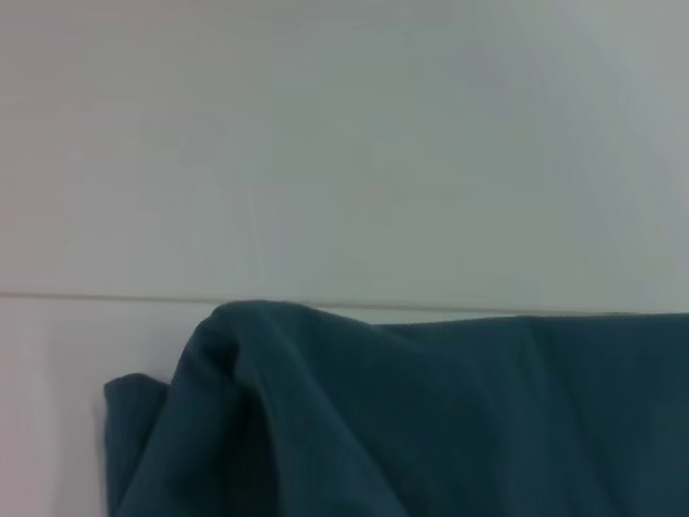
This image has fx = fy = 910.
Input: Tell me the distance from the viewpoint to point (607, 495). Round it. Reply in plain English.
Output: Measured from the camera, point (607, 495) is 0.31 m away.
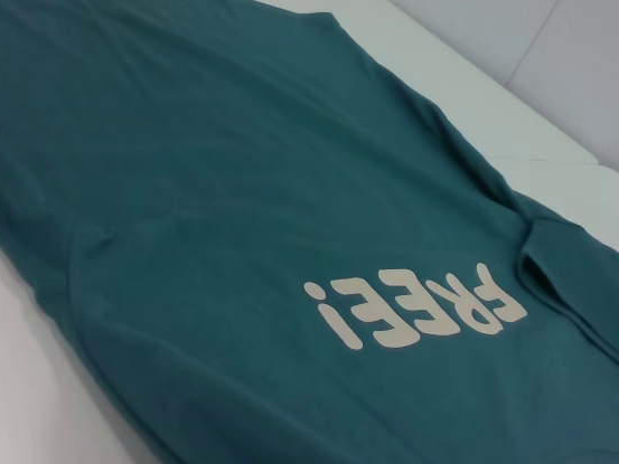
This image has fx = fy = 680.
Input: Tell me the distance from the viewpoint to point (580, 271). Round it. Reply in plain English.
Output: Measured from the camera, point (580, 271) is 0.54 m away.
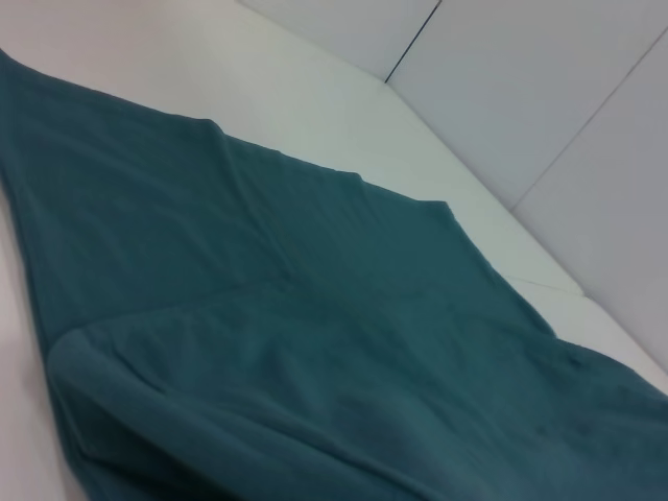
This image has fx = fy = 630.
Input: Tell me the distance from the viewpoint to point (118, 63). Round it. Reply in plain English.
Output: Measured from the camera, point (118, 63) is 0.54 m away.
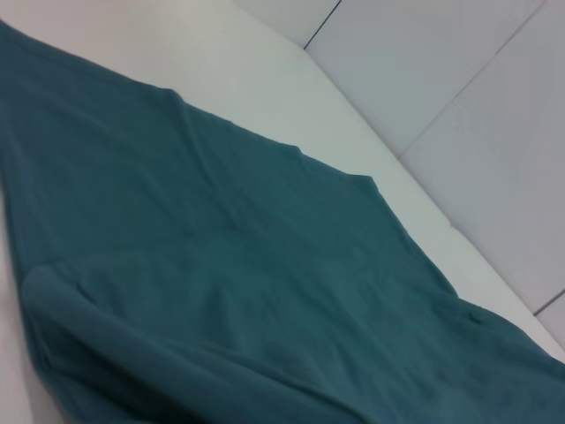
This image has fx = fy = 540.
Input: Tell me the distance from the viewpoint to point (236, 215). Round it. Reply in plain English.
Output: Measured from the camera, point (236, 215) is 0.43 m away.
